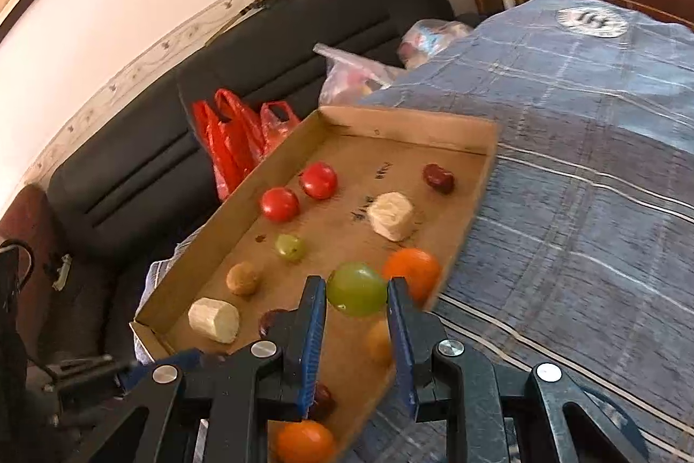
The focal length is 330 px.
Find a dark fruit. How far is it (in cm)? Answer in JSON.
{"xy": [441, 179], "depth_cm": 26.1}
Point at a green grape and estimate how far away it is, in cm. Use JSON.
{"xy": [355, 288], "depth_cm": 12.1}
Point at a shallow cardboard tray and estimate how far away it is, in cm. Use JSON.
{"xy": [378, 150], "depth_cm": 33.5}
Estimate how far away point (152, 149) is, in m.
1.027
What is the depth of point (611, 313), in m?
0.150
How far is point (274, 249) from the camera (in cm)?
28.6
